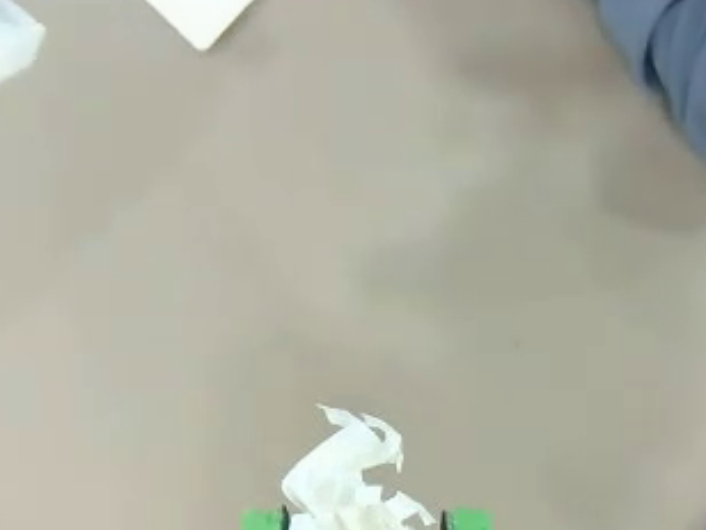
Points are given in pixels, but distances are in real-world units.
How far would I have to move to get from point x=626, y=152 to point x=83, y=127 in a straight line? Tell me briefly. Looks like 30.5 cm.
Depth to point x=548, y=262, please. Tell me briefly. Close to 43.4 cm.
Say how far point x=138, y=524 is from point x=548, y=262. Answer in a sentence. I'd say 29.2 cm.
